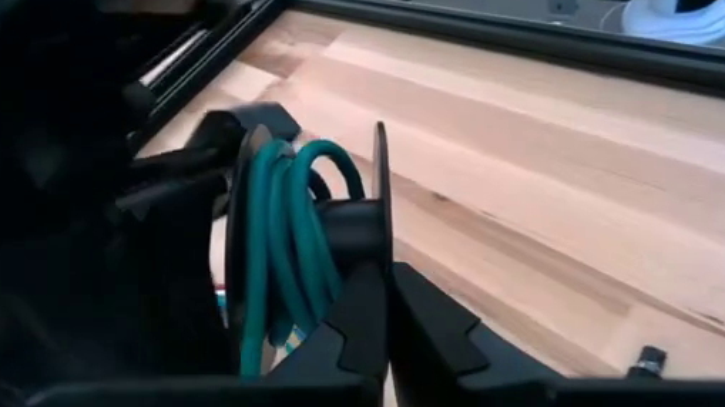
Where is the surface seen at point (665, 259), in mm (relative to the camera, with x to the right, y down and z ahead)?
(162, 30, 252)

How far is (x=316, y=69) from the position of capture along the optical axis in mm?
484

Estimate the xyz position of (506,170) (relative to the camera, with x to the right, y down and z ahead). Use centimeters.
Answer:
(9.9, -2.3, 32.3)

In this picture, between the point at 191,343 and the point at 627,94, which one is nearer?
the point at 191,343

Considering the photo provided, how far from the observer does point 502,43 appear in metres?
0.387

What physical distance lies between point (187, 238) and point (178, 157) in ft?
0.115

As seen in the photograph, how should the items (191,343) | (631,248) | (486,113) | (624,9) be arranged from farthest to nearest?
(624,9)
(486,113)
(631,248)
(191,343)

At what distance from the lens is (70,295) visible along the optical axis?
0.098m

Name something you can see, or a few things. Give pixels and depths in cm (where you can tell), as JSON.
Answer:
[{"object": "green wire", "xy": [275, 244]}, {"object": "black spool", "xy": [358, 229], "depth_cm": 11.4}]

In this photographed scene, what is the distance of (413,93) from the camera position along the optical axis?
405mm

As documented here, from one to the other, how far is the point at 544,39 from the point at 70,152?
0.345 m

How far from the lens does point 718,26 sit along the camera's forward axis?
49.40 inches

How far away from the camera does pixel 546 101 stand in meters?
0.344

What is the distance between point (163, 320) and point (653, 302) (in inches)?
9.41

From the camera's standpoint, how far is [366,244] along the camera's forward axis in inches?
4.40

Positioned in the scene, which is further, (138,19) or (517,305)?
(517,305)

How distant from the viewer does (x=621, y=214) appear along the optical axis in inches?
10.84

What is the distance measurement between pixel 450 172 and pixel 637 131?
4.74 inches
